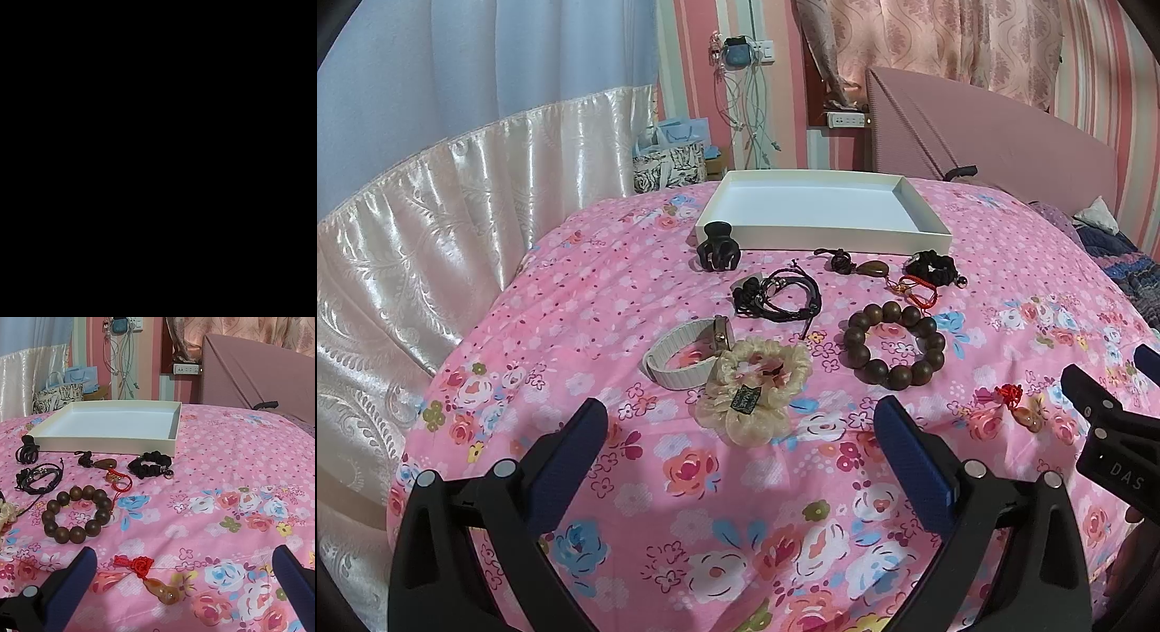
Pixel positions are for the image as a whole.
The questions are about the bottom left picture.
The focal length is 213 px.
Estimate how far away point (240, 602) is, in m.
0.17
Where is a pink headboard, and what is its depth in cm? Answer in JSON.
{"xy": [304, 385], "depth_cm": 112.2}
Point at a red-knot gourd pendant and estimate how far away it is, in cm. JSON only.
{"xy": [165, 593], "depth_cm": 17.5}
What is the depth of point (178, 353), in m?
1.06
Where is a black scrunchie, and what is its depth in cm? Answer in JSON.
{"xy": [149, 464], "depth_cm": 34.4}
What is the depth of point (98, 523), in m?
0.22
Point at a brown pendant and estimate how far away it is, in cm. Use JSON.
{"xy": [107, 464], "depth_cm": 32.9}
